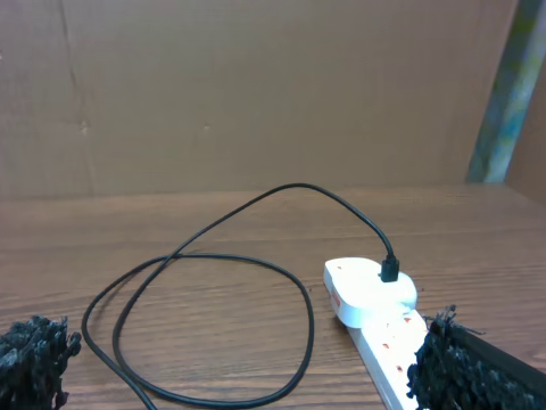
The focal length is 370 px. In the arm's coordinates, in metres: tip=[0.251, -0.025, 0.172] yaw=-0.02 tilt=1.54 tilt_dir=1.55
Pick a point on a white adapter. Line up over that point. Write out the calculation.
White adapter: at (372, 303)
Spot straight below the gripper: below the picture
Error right in the picture ≈ 0.105 m
Error up in the picture ≈ 0.168 m
Picture right, in the arm's axes = (cos(yaw), sin(yaw)) = (cos(-0.02), sin(-0.02)) = (1.000, -0.020)
Picture up, in the arm's axes = (-sin(yaw), cos(yaw)) = (0.020, 1.000)
Move = error right * picture right + error up * picture up = 0.105 * (1.000, -0.020) + 0.168 * (0.020, 1.000) = (0.108, 0.166) m
Goal = tip + move = (0.251, -0.025) + (0.108, 0.166) = (0.359, 0.141) m
Distance to move = sqrt(0.108^2 + 0.166^2) = 0.198 m
Lined up already (within 0.02 m)? 0.198 >= 0.02, so no
